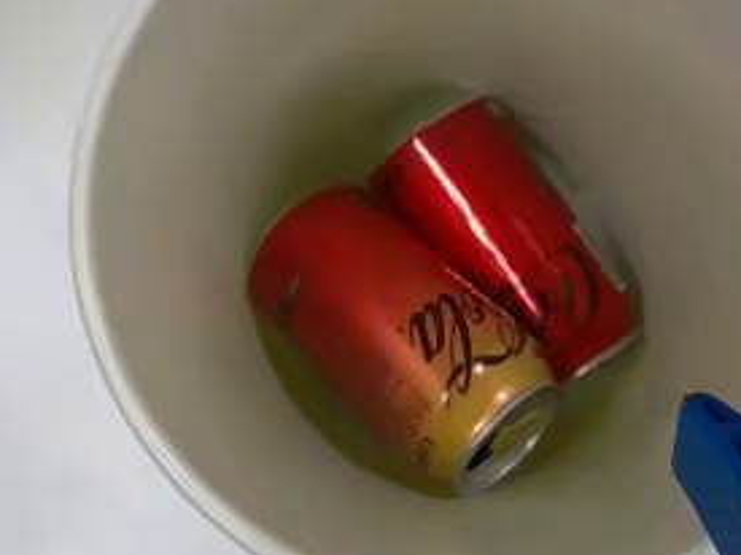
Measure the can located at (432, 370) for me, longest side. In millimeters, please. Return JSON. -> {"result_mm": 125}
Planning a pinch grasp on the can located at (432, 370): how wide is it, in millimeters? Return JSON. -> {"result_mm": 61}
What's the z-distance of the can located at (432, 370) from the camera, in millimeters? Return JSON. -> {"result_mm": 354}
